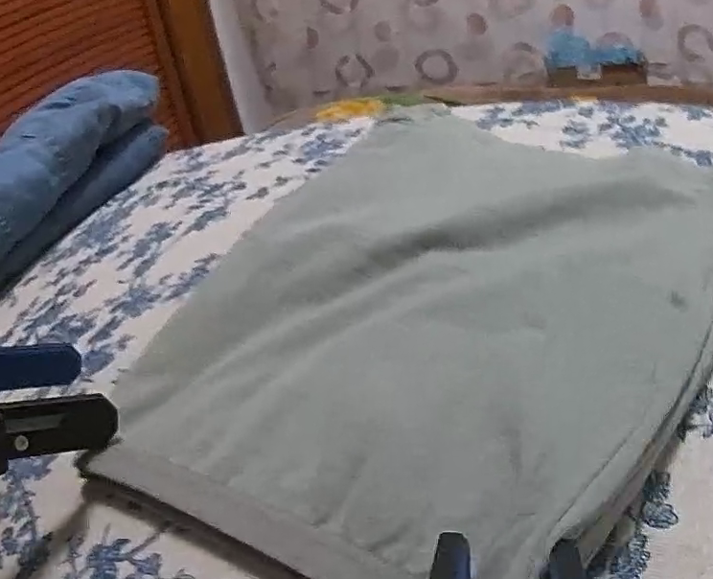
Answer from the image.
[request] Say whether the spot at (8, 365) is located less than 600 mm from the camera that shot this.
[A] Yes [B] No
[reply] [A]
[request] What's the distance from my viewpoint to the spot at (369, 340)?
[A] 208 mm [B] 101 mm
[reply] [A]
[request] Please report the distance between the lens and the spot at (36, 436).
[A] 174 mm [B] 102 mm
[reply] [A]
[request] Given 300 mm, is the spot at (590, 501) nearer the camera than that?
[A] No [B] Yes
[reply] [B]
